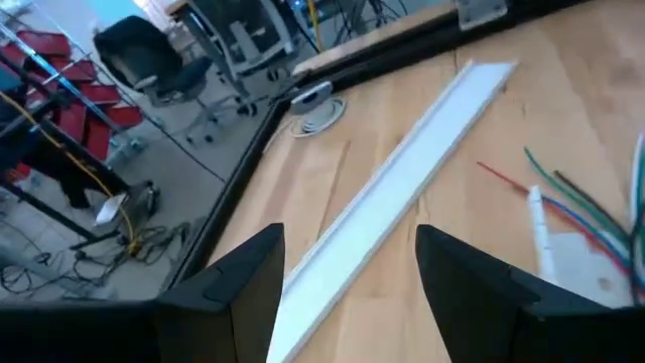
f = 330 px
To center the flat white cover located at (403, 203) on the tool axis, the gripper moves 5.7 cm right and 5.7 cm down.
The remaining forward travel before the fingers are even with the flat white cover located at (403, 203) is 16.5 cm.
